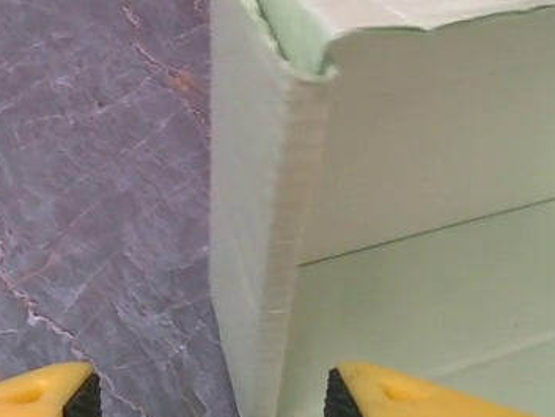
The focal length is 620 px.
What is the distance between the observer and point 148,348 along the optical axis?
156 mm

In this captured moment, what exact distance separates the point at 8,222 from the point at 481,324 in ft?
0.440

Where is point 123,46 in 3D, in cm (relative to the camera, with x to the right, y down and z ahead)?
(-5.8, -6.1, 22.2)

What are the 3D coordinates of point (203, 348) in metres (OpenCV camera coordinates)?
(-0.019, 0.035, 0.158)

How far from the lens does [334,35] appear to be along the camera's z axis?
2.91 inches

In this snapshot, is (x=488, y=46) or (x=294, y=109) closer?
(x=294, y=109)

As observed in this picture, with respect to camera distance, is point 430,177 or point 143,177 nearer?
point 430,177

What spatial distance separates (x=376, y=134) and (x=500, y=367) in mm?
69

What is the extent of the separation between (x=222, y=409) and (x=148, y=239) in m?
0.052

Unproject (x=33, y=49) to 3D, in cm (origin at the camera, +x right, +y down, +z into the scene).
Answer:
(-9.0, -5.9, 21.6)

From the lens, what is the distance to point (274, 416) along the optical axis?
0.464ft

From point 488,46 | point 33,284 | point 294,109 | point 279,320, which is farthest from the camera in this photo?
point 33,284

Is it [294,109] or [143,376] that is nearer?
[294,109]

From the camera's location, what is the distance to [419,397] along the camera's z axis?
0.081m

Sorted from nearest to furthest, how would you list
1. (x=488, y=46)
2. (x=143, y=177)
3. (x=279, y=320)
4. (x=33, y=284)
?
1. (x=279, y=320)
2. (x=488, y=46)
3. (x=33, y=284)
4. (x=143, y=177)

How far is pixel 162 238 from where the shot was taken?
17.6 centimetres

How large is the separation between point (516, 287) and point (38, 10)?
0.195 m

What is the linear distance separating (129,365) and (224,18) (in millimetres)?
94

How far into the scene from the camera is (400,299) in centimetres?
17.3

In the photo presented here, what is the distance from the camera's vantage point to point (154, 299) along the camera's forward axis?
0.164 m

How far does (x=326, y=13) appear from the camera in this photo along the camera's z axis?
0.252ft

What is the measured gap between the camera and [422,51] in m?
0.131

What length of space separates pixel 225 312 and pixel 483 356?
69 mm
